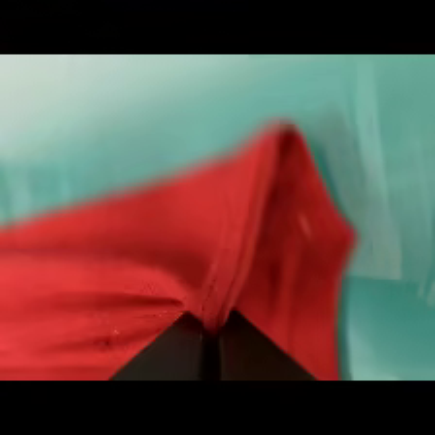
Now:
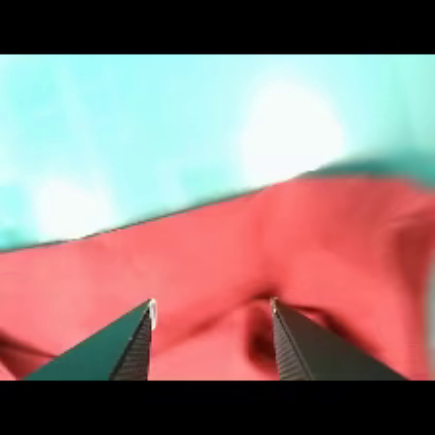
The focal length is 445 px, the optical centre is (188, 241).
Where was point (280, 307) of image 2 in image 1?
on the gripper
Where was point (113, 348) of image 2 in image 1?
on the gripper
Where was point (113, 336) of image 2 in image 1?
on the gripper
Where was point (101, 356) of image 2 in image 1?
on the gripper
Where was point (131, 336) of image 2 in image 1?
on the gripper
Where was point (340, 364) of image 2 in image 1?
on the gripper
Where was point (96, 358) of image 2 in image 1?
on the gripper
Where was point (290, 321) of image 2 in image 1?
on the gripper
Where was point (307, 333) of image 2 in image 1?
on the gripper
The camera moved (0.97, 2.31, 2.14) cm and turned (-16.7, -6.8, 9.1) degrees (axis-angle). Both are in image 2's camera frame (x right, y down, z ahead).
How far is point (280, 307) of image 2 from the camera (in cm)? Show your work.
In image 1: it moves with the camera, so can't triangulate
Depth ~ 15.7 cm
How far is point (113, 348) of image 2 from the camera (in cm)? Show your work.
In image 1: it moves with the camera, so can't triangulate
Depth ~ 12.4 cm
